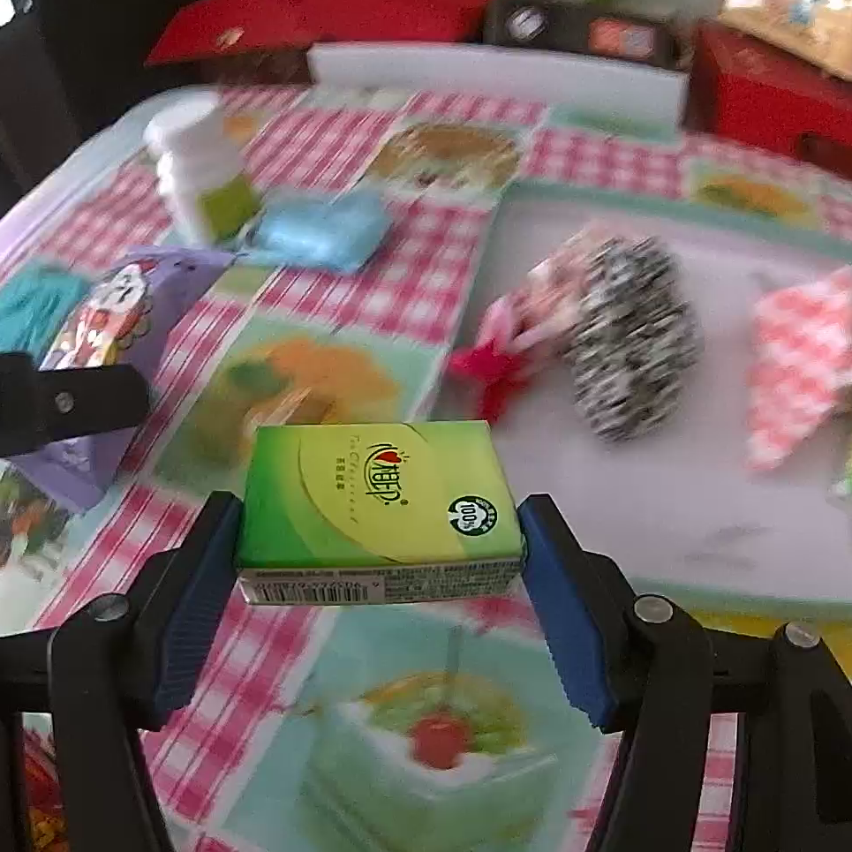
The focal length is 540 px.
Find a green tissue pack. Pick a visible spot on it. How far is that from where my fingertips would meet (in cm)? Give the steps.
Where the fingertips would meet: at (378, 507), depth ≈ 12.9 cm
Green tissue pack: at (357, 515), depth ≈ 11.1 cm
Forward = object depth - fingertip depth = 11.1 - 12.9 = -1.8 cm
Right of the fingertips ≈ -0.5 cm
Down from the fingertips ≈ -0.4 cm
Total distance = √(forward² + right² + down²) = √((-1.8)² + (-0.5)² + (-0.4)²) = 1.9 cm
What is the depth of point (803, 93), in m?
0.368
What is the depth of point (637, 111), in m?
0.440
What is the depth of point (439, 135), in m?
0.420
